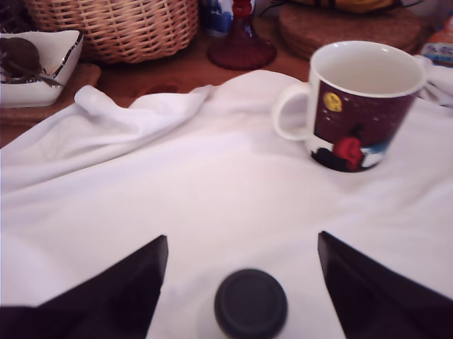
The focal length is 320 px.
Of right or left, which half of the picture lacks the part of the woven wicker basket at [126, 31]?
right
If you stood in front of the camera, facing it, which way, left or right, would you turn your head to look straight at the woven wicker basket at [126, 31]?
right
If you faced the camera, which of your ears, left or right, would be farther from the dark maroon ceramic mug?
right
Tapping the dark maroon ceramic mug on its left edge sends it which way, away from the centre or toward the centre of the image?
away from the centre
